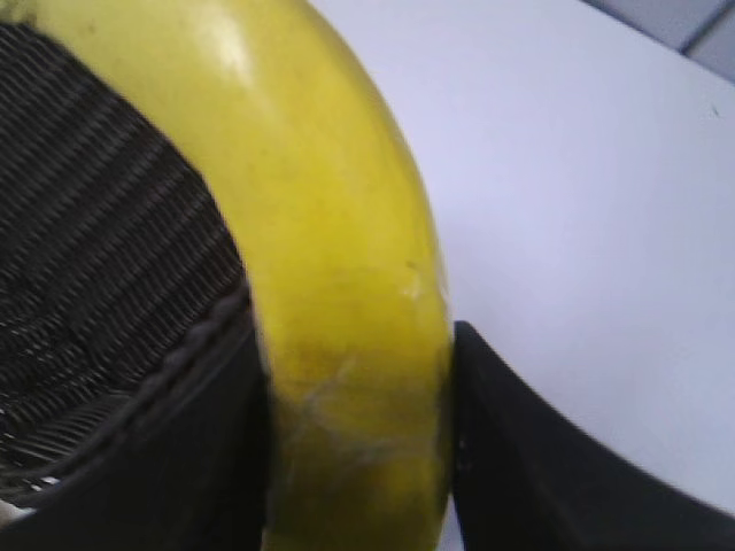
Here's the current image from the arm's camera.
Q1. What's the depth to the surface at column 334, row 132 in inches?
A1. It's roughly 2.9 inches from the lens.

Q2. What's the depth to the surface at column 300, row 356 in inches?
A2. It's roughly 3.2 inches from the lens.

Q3. What's the depth to the surface at column 473, row 514 in inches?
A3. It's roughly 3.7 inches from the lens.

